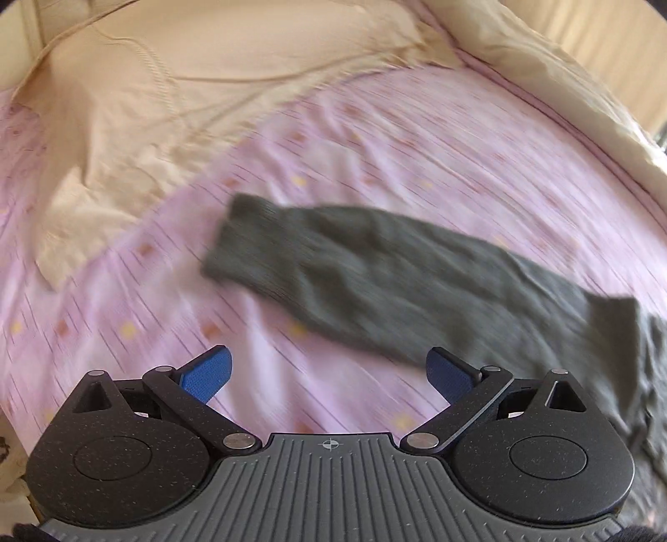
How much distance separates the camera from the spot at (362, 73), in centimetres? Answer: Maybe 38.5 centimetres.
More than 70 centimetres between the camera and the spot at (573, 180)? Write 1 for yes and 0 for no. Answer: 0
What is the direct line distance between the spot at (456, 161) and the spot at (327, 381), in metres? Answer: approx 0.271 metres
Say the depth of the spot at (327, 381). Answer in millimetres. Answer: 187 millimetres, roughly.
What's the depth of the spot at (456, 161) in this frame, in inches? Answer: About 12.2 inches.
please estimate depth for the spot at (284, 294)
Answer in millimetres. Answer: Depth: 209 millimetres.
